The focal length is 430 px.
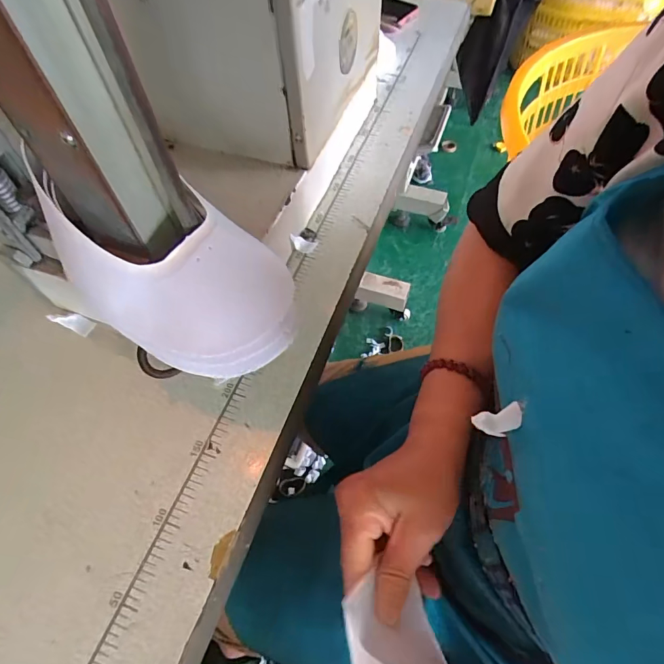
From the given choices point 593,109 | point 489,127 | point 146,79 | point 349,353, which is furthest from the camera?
point 489,127

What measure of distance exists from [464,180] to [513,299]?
4.428 feet

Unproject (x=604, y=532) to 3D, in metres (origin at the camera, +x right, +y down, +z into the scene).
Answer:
(0.107, 0.079, 0.167)

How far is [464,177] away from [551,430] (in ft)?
4.64

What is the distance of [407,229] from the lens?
1.39m

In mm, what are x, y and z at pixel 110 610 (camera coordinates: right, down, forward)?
(-137, 172, 264)

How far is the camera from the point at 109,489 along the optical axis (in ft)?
1.00

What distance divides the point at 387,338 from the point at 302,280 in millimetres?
834

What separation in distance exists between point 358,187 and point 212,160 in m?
0.15

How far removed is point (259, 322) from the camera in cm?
26.3

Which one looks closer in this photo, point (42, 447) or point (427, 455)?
point (427, 455)

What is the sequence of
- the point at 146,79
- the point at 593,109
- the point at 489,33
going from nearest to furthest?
the point at 593,109 → the point at 146,79 → the point at 489,33

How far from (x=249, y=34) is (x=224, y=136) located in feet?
0.31

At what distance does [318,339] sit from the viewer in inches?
14.23

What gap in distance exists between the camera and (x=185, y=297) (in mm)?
252

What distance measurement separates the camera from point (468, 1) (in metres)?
0.66

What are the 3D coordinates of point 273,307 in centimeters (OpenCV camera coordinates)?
(-3.7, -1.5, 26.9)

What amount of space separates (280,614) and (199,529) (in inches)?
6.54

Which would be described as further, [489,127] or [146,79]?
[489,127]

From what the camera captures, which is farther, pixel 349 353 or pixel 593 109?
pixel 349 353

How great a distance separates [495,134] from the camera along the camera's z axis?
158.5cm

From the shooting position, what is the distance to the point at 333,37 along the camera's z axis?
0.36m

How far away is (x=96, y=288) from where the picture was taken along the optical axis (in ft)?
0.84
